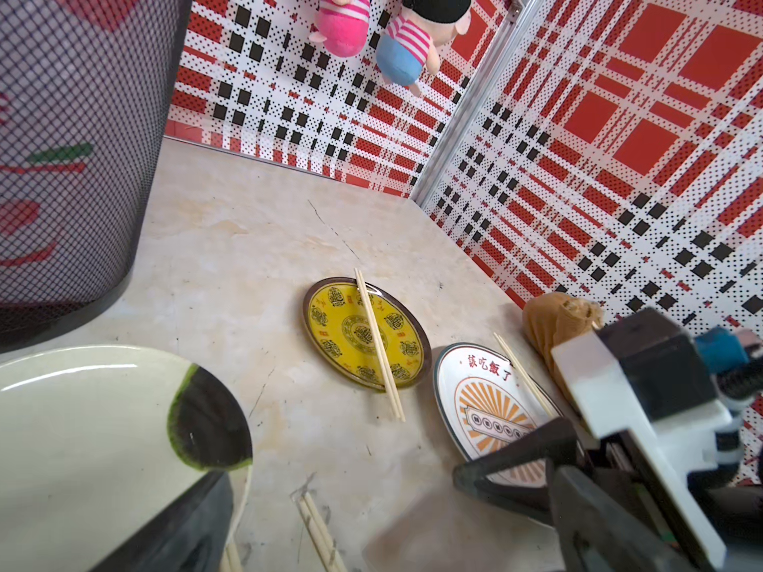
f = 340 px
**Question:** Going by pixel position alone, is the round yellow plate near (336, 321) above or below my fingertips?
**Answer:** Above.

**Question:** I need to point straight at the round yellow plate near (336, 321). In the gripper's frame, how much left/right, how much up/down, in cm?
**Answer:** Left by 5.7 centimeters; down by 9.7 centimeters.

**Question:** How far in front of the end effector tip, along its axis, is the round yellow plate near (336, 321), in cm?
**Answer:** 24.8 centimeters.

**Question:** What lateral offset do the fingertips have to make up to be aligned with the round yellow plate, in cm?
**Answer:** Left by 5.7 centimeters.

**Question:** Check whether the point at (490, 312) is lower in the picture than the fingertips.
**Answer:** No.

